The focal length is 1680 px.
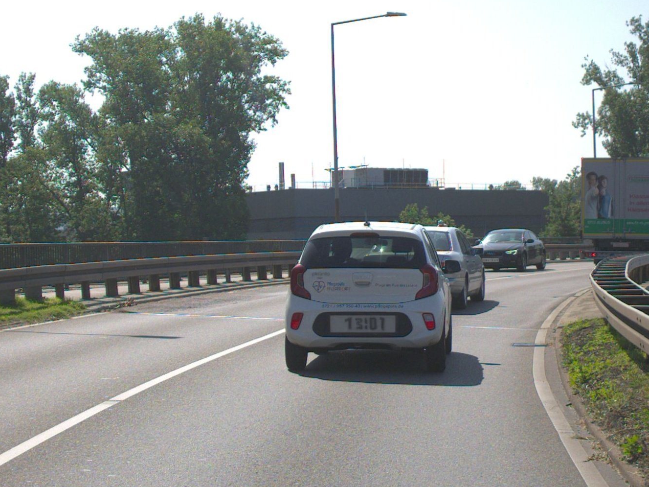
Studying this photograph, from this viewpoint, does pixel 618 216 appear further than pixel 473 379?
Yes

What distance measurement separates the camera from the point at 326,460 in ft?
33.8

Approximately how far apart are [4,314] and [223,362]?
6.79 m

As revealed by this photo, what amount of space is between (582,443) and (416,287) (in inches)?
188

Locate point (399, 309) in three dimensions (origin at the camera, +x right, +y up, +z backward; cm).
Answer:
(71, -61, -1584)

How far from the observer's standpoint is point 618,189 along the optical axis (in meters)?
54.1

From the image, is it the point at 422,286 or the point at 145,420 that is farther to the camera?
the point at 422,286

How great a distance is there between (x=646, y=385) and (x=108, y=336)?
9.30 m

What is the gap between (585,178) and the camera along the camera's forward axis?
2150 inches

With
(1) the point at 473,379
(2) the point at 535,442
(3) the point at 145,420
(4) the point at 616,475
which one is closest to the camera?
(4) the point at 616,475

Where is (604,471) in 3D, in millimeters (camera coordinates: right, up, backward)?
(1657, -1337, -9931)

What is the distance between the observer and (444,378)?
15.8 metres

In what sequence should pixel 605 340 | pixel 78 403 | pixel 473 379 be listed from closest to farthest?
pixel 78 403, pixel 473 379, pixel 605 340

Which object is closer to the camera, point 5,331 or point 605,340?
point 605,340

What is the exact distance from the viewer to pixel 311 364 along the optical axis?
53.1 feet

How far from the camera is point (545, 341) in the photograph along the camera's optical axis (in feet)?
68.1

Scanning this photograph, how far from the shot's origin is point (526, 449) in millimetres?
10868

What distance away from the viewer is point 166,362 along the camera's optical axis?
16932 millimetres

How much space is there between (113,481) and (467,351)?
10014 mm

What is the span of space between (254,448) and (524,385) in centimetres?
498

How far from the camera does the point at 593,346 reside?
1767 centimetres

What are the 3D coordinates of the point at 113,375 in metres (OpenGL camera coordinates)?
(-1.97, -1.22, -15.66)

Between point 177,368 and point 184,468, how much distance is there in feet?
21.0
